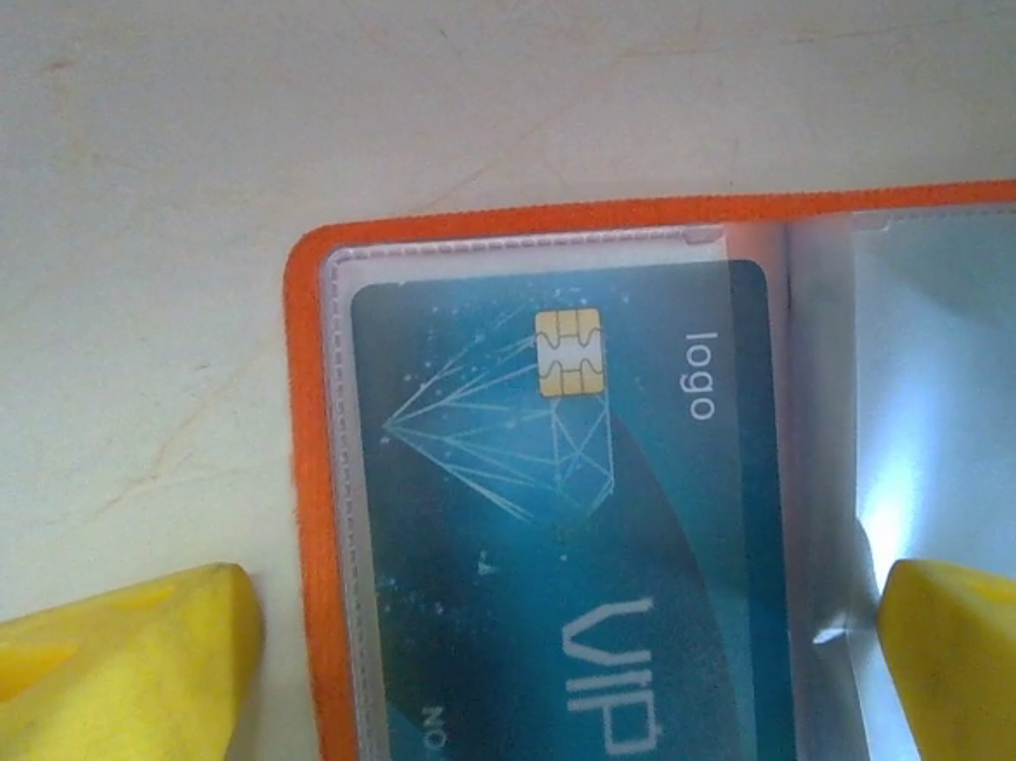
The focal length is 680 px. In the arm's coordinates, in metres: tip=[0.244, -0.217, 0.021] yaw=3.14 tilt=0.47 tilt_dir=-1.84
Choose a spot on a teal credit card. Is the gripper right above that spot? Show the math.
Teal credit card: at (573, 444)
Where the gripper would land: (564, 590)
Error right in the picture: about 0.002 m
Error up in the picture: about 0.020 m
Picture right, in the arm's axes = (cos(yaw), sin(yaw)) = (cos(3.14), sin(3.14)) = (-1.000, 0.002)
Picture up, in the arm's axes = (-sin(yaw), cos(yaw)) = (-0.002, -1.000)
Move = error right * picture right + error up * picture up = 0.002 * (-1.000, 0.002) + 0.020 * (-0.002, -1.000) = (-0.002, -0.020) m
New position = tip + move = (0.244, -0.217) + (-0.002, -0.020) = (0.242, -0.237) m
Length of the move = sqrt((-0.002)^2 + (-0.020)^2) = 0.02010 m
Lined up (within 0.02 m)? 0.02010 >= 0.02, so no
